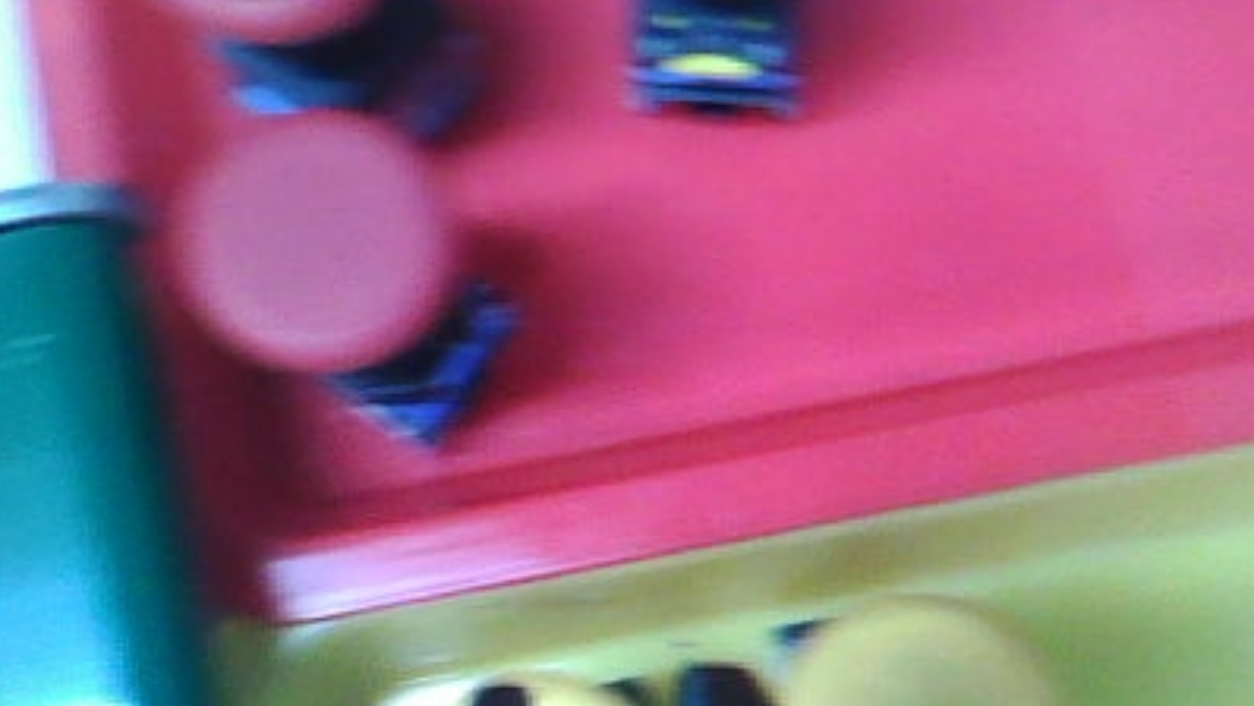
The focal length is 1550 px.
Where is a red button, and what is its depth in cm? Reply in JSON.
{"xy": [313, 244], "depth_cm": 21.7}
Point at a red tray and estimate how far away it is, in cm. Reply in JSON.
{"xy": [1211, 133], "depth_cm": 29.4}
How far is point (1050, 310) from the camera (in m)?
0.288
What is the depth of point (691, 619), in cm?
28.0
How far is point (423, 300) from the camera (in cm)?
21.7
